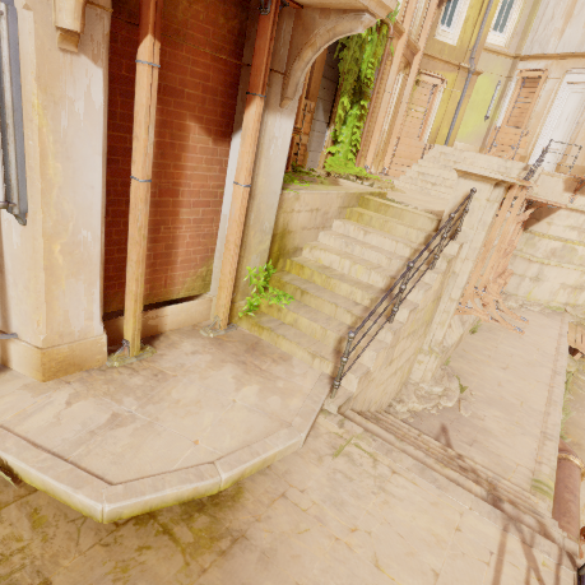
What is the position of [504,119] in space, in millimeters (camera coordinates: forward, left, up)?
(20510, -10385, 8453)

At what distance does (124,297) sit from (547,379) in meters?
10.8

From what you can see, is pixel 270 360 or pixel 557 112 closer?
pixel 270 360

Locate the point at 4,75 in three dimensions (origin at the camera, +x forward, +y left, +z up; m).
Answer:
(3.31, 2.28, 1.71)

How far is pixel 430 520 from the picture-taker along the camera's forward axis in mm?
4007

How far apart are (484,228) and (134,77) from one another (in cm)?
629

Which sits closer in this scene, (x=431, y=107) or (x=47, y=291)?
(x=47, y=291)

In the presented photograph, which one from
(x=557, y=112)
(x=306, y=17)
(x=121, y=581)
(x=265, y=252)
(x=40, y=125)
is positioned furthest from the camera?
(x=557, y=112)

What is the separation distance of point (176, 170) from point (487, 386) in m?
8.56

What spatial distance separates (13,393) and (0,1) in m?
3.45

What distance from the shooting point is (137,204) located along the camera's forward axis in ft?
14.5

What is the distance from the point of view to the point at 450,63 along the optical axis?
16.6m

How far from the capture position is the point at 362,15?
4.59 m

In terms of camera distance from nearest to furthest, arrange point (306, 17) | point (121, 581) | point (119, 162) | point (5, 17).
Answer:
1. point (121, 581)
2. point (5, 17)
3. point (119, 162)
4. point (306, 17)

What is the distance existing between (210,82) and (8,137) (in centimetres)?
246

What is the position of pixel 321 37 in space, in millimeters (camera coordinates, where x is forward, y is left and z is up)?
(4991, -346, 3009)

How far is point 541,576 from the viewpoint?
3682mm

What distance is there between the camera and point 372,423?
551 centimetres

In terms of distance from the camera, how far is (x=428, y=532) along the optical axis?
153 inches

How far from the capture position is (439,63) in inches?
652

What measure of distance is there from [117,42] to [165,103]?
73 centimetres

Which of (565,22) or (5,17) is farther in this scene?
(565,22)

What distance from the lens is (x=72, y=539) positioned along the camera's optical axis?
311 centimetres
